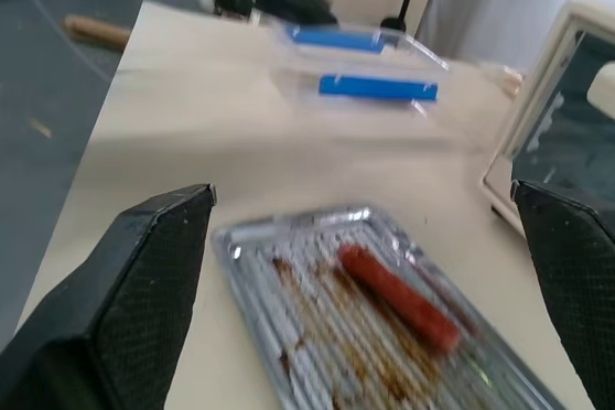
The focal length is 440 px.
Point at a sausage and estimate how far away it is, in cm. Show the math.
Pixel: (420, 314)
Edges: (341, 247), (456, 346)
Size in pixels = √((456 - 341)² + (346 - 247)²) = 152 px
True size ≈ 9.7 cm
Distance = focal length × true size / size in pixels = 440 × 9.7 / 152 = 28.1 cm
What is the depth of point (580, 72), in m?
0.33
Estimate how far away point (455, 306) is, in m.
0.28
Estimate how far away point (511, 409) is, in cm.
23.6
